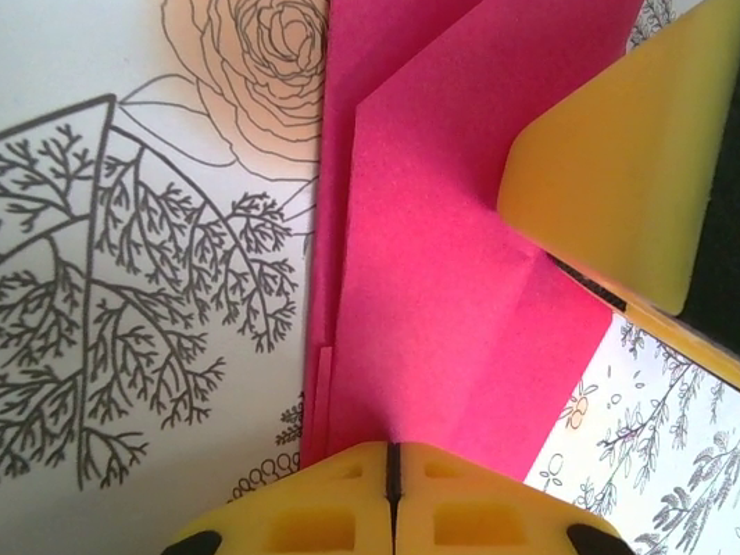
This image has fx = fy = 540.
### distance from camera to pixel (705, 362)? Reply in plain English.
The range from the camera to pixel (705, 362) is 11.4 centimetres.

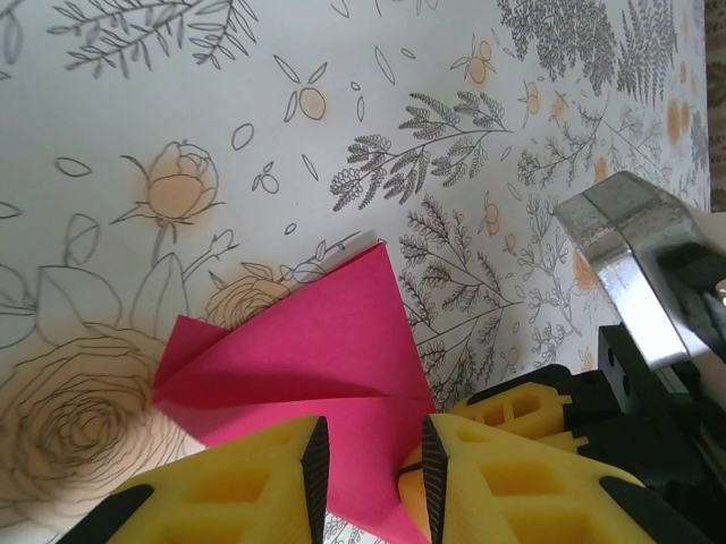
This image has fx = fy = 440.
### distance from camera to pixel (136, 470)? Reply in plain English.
The range from the camera to pixel (136, 470) is 10.0 centimetres.

